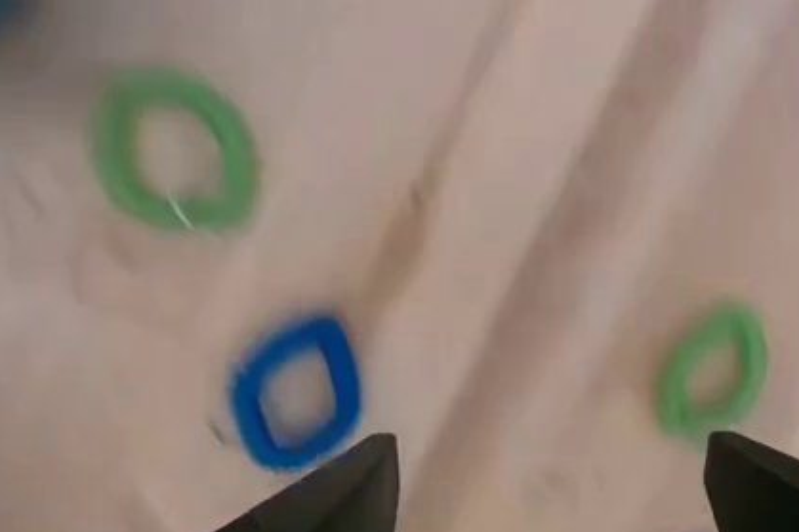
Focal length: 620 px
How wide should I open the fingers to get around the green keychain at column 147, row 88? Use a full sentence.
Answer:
From the image, the width of the green keychain at column 147, row 88 is estimated at 0.052 m.
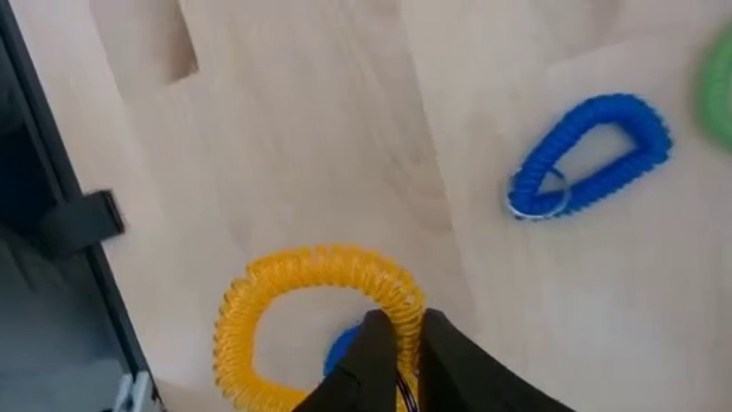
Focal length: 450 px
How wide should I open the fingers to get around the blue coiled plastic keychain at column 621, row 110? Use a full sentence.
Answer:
From the image, the width of the blue coiled plastic keychain at column 621, row 110 is estimated at 0.033 m.
